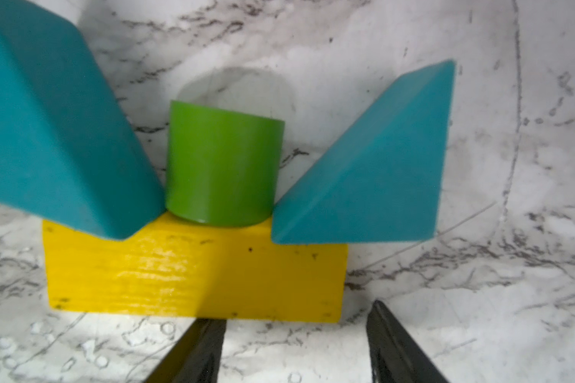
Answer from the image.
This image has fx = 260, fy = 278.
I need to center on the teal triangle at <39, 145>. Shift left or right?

left

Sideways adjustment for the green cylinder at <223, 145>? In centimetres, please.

2.1 to the left

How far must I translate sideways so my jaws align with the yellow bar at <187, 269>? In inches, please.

1.3 to the left

